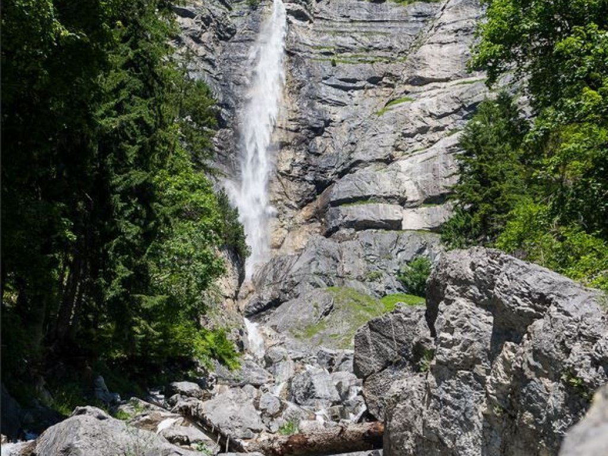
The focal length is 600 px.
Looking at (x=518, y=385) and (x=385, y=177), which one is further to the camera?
(x=385, y=177)

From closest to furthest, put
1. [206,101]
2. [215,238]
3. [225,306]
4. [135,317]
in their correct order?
1. [135,317]
2. [215,238]
3. [206,101]
4. [225,306]

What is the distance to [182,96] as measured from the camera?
3444 cm

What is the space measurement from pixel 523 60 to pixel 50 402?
13851 millimetres

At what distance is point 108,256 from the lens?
54.2 feet

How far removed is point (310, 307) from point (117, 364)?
109ft

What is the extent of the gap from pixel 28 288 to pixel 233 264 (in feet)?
142

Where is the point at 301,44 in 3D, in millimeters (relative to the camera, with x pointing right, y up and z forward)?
(-343, 23623, 77312)

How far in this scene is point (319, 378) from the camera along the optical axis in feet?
78.4

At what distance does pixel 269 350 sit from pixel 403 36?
55.1 m

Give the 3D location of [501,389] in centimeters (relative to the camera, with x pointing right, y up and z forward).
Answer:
(255, -209, 776)

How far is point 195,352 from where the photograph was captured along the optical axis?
22781 millimetres

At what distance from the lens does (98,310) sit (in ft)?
56.5

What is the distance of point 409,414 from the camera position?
948 cm

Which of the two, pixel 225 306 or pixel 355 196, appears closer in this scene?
pixel 225 306

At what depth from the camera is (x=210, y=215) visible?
25.3m

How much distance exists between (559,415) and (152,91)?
1698 cm

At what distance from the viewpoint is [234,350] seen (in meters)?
29.4

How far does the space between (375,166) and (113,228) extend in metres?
54.7

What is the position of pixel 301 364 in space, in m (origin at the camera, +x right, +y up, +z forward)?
(-0.16, -8.00, 35.31)

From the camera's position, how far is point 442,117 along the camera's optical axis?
69.9 meters

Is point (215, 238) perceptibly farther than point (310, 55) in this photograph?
No

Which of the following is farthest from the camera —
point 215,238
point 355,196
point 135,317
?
point 355,196
